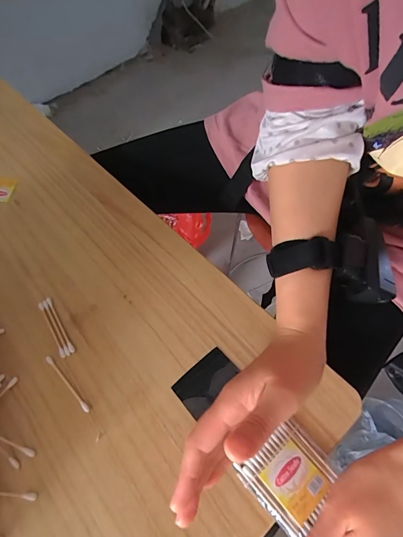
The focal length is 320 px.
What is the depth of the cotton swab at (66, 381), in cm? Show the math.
Endpoints: (46, 356), (89, 412)
Physical size: about 6.7 cm
Apparent size = sqrt((89 - 46)^2 + (412 - 356)^2) = 71 px
Depth = focal length * physical size / apparent size = 320 * 6.7 / 71 = 30.2 cm
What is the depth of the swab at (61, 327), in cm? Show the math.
Endpoints: (47, 297), (73, 353)
Physical size: about 6.4 cm
Apparent size = sqrt((73 - 47)^2 + (353 - 297)^2) = 62 px
Depth = focal length * physical size / apparent size = 320 * 6.4 / 62 = 33.0 cm
